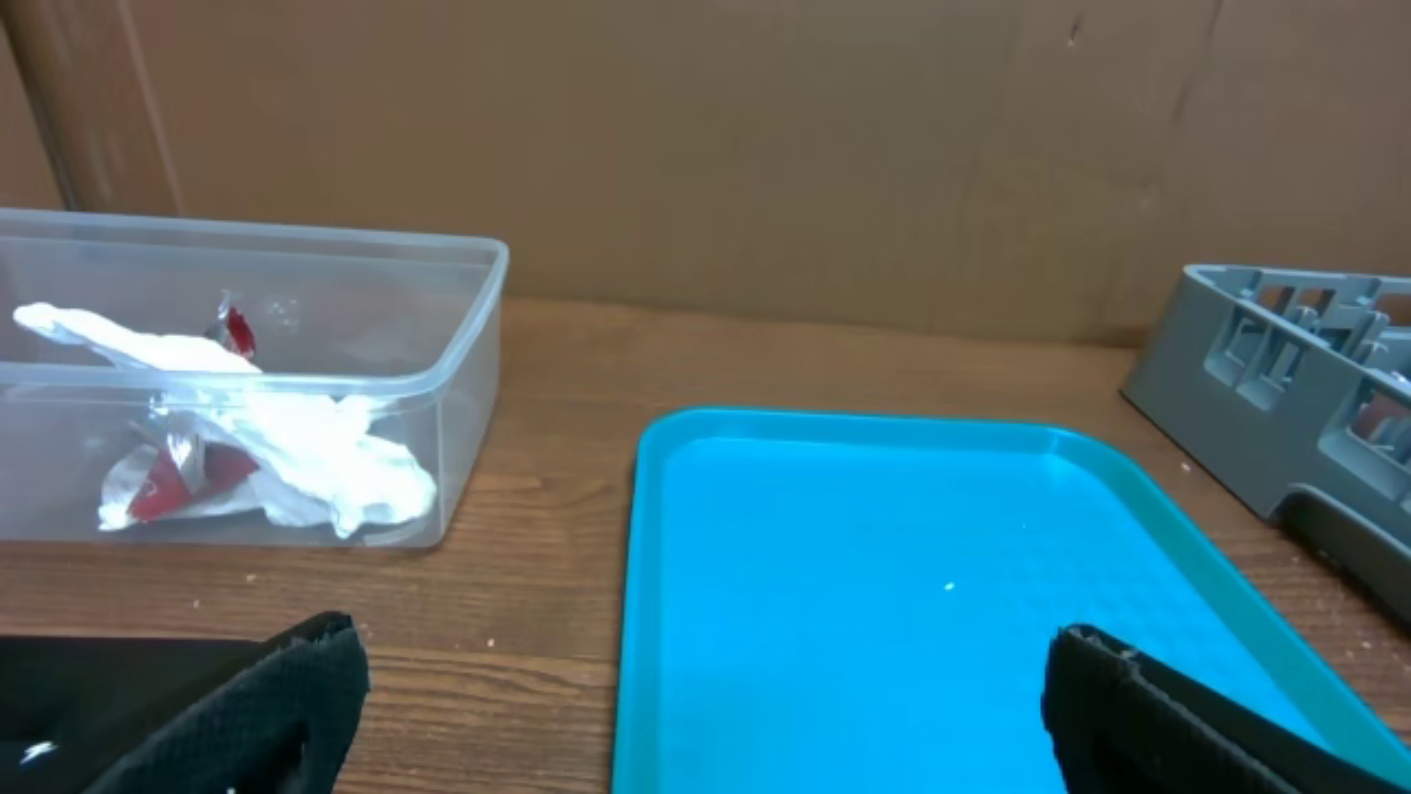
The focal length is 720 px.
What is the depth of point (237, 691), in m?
0.070
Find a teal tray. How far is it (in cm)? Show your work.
Position in the image: (869, 554)
Edge pixels: (627, 602), (1264, 602)
Size in the image = 1264 − 627 = 637 px
Physical size ≈ 30.2 cm
Distance = focal length × physical size ÷ size in the image = 720 × 30.2 ÷ 637 = 34.1 cm
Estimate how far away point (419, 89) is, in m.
0.532
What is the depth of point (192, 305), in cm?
43.9
